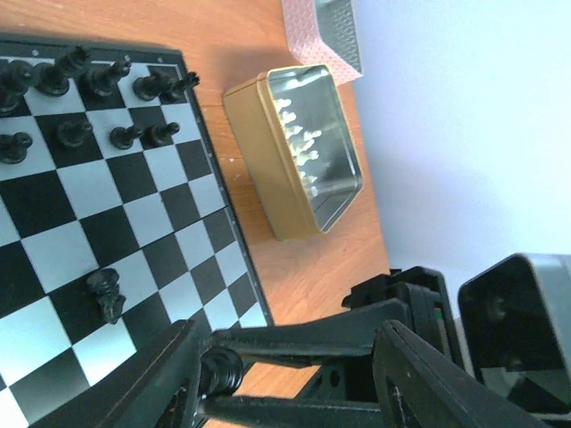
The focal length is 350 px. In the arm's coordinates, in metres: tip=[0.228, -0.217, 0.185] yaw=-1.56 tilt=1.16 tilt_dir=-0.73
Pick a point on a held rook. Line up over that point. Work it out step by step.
Held rook: pixel (219, 370)
Spot straight below the gripper: (33, 335)
Error right in the picture ~ 0.007 m
Error up in the picture ~ -0.009 m
Picture right, in the arm's axes = (cos(yaw), sin(yaw)) = (cos(-1.56), sin(-1.56)) = (0.011, -1.000)
Picture up, in the arm's axes = (-sin(yaw), cos(yaw)) = (1.000, 0.011)
Move = error right * picture right + error up * picture up = 0.007 * (0.011, -1.000) + (-0.009) * (1.000, 0.011) = (-0.009, -0.007) m
New position = tip + move = (0.228, -0.217) + (-0.009, -0.007) = (0.219, -0.224) m
Length of the move = sqrt((-0.009)**2 + (-0.007)**2) = 0.011 m
Already lined up (within 0.02 m)? 0.011 < 0.02, so yes
